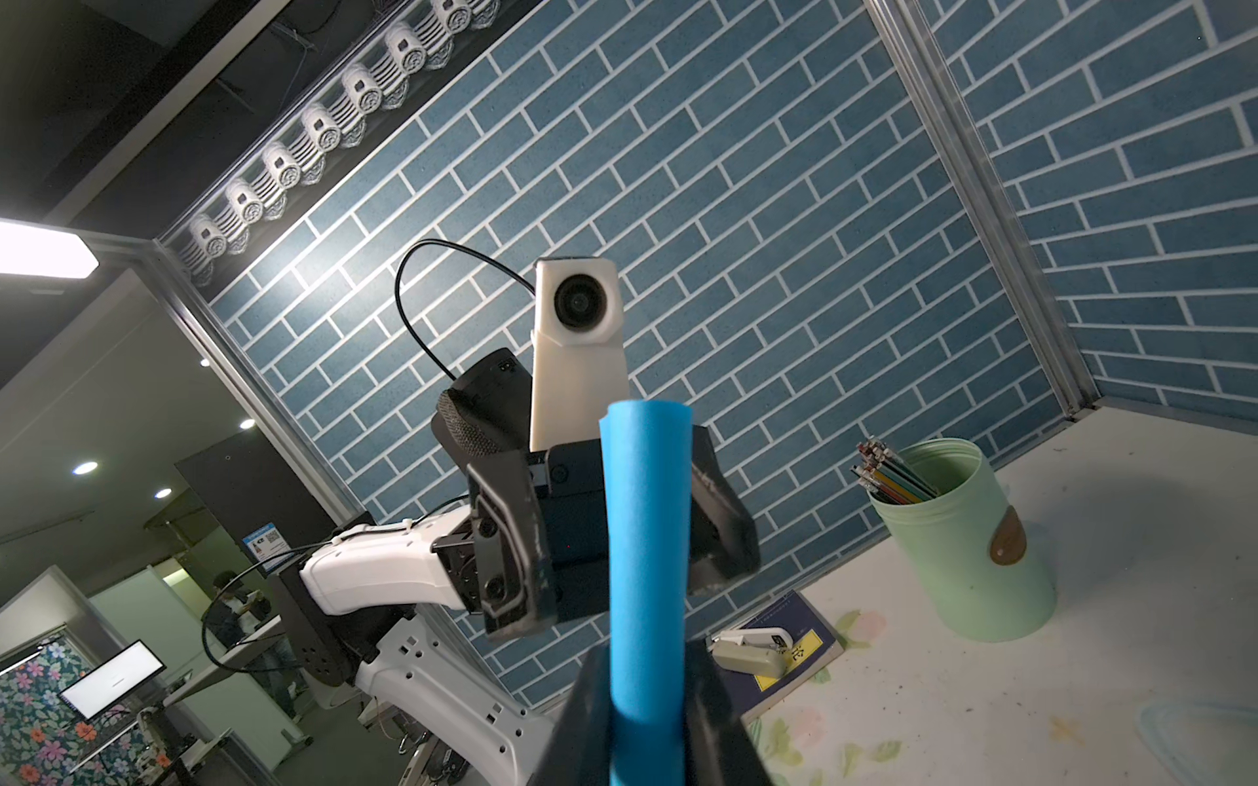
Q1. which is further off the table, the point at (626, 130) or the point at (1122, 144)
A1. point at (626, 130)

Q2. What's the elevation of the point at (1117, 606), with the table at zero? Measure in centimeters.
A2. 0.0

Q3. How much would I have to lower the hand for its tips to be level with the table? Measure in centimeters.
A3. 37.0

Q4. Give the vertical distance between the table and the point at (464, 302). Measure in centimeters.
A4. 58.3

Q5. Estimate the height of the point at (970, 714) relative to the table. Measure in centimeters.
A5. 0.0

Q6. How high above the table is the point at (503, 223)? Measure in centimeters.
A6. 63.2

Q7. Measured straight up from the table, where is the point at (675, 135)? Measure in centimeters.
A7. 58.7

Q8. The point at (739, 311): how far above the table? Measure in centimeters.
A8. 35.2

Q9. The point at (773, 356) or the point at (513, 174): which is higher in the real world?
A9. point at (513, 174)

